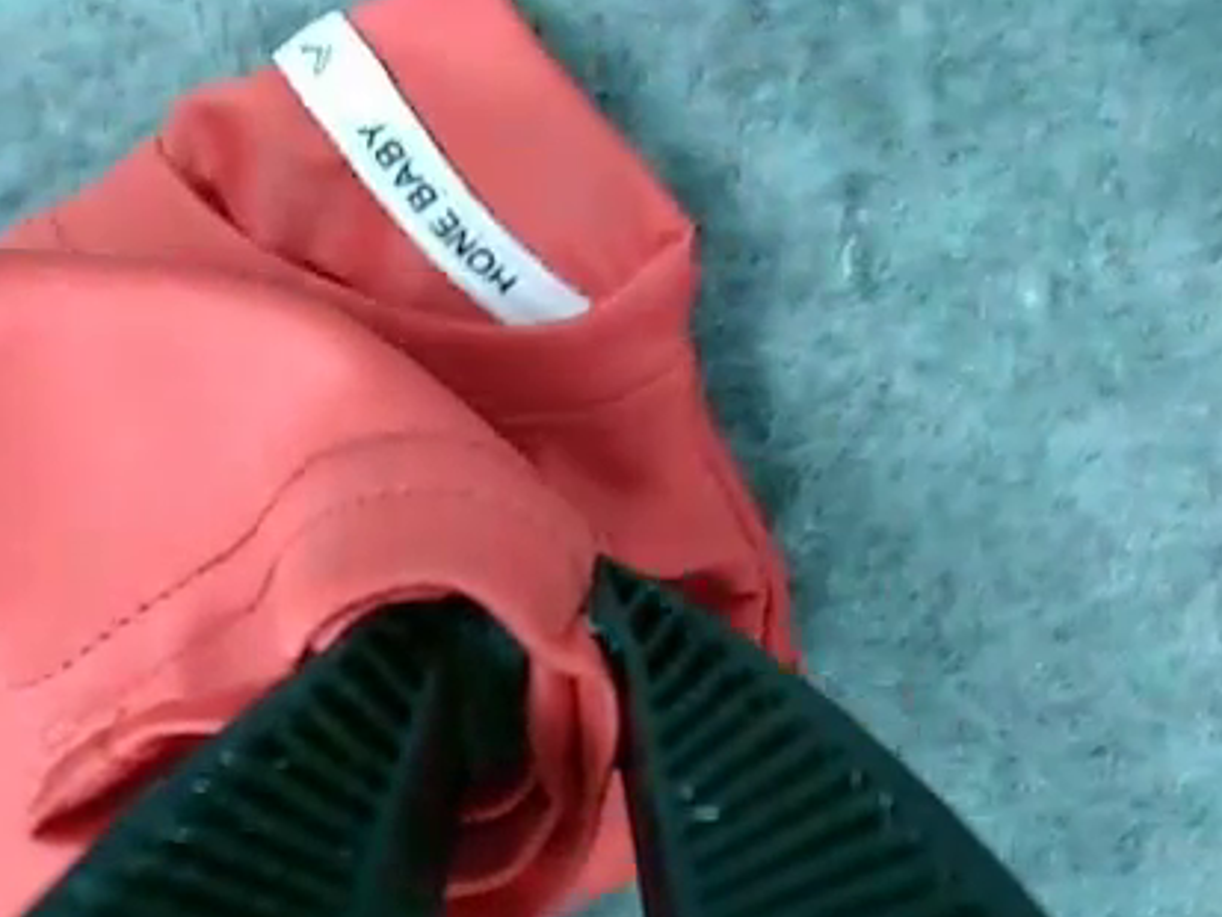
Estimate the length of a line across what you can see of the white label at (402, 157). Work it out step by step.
Actual span ≈ 4.9 cm
Opposite edges: (295, 32), (543, 322)
Span in the image = √((543 − 295)² + (322 − 32)²) = 382 px
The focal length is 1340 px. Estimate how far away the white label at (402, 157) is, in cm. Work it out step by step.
Distance = focal length × actual span ÷ span in the image = 1340 × 4.9 ÷ 382 = 17.2 cm
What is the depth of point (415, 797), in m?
0.101
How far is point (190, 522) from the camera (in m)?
0.141
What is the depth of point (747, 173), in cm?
20.1
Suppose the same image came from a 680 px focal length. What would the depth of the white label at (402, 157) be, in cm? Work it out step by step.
Distance = focal length × actual span ÷ span in the image = 680 × 4.9 ÷ 382 = 8.7 cm
